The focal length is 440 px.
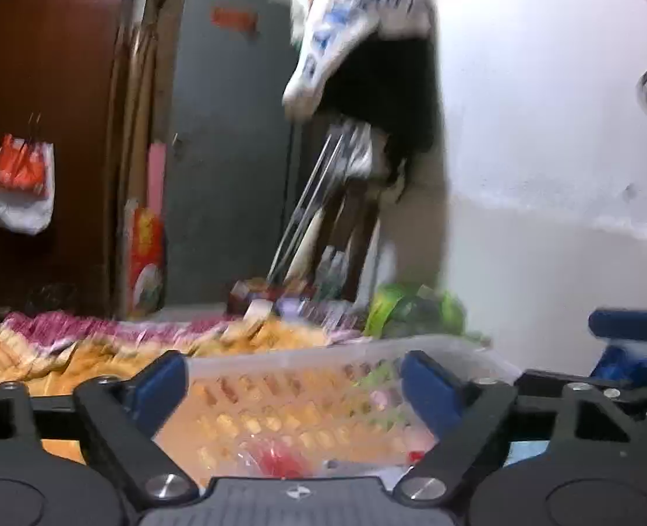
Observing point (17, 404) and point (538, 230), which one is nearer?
point (17, 404)

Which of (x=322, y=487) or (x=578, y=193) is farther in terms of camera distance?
(x=578, y=193)

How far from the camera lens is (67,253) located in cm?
195.2

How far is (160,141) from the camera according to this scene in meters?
2.346

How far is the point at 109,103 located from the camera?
1.866 metres

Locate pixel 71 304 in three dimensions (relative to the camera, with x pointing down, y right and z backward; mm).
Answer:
(221, -1310, -1989)

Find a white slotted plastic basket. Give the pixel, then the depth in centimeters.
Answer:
(294, 358), 31.0 centimeters

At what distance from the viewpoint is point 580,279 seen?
806 mm

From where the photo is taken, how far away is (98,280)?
2050 millimetres

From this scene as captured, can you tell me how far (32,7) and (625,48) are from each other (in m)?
2.430

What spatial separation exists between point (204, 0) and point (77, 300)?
6.126ft

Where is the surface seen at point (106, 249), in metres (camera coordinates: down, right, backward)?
(-0.067, -1.131, -2.071)

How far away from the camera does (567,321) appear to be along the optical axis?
831 millimetres

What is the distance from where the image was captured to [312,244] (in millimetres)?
1807

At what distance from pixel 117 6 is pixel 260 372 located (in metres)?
2.220

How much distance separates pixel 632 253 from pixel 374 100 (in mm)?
798

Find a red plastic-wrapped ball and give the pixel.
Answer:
(277, 458)

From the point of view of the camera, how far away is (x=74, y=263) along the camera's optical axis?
77.87 inches

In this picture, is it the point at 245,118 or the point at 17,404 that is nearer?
the point at 17,404
